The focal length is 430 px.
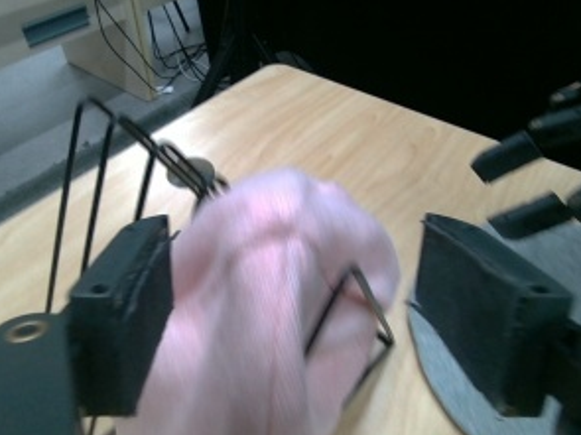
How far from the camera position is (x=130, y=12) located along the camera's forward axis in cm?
138.7

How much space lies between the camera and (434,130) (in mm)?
499

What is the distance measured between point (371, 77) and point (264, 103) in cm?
81.7

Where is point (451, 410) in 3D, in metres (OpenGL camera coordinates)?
(0.100, -0.121, -0.275)

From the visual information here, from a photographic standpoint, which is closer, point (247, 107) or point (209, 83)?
point (247, 107)

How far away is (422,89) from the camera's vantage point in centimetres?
118.7

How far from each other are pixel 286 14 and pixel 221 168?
40.80 inches

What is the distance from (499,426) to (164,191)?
32.6 centimetres

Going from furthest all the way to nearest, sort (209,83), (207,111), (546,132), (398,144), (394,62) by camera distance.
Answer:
(209,83) > (394,62) > (207,111) > (398,144) > (546,132)

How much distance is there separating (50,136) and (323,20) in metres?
0.992

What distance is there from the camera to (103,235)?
0.370 m

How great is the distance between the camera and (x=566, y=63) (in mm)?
955

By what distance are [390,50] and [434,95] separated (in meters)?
0.167

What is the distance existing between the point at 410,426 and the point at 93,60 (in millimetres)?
1807

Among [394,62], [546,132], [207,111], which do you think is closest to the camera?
[546,132]

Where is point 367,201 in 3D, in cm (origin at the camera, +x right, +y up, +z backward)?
(7.1, 1.5, -41.3)

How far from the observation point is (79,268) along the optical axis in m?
0.342

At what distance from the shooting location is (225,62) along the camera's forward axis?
1379 mm

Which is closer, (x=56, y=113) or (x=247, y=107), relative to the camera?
(x=247, y=107)

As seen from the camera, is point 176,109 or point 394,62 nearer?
point 394,62

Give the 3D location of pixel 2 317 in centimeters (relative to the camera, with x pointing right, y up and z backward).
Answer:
(-22.0, -7.7, -30.6)

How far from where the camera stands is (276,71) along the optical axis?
58.7 centimetres

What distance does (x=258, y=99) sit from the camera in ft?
1.759
